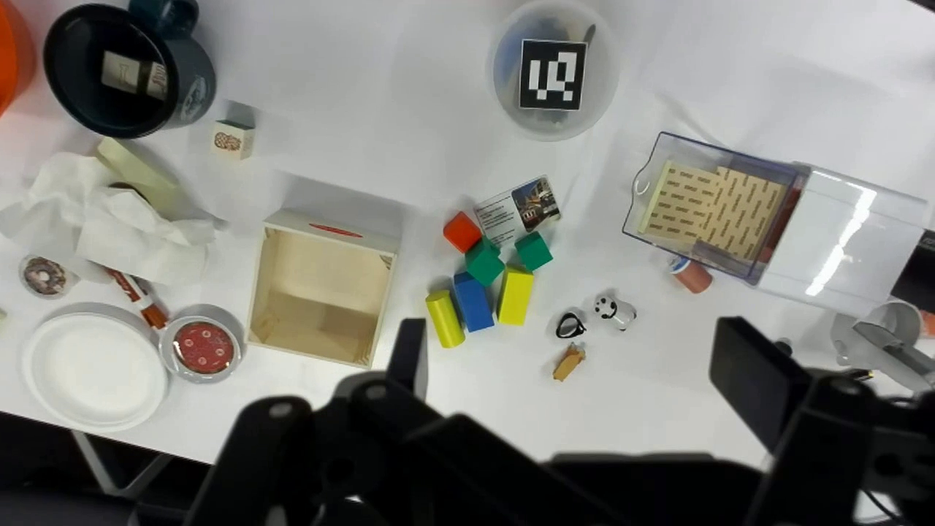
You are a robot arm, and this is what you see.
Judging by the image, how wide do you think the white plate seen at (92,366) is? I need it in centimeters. 15.1
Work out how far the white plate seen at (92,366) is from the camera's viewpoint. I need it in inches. 23.9
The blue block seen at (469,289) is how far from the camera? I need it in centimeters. 57.2
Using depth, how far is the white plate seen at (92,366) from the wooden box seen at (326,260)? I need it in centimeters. 29.8
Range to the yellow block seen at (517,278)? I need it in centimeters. 57.3
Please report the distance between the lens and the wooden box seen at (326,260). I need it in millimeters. 583
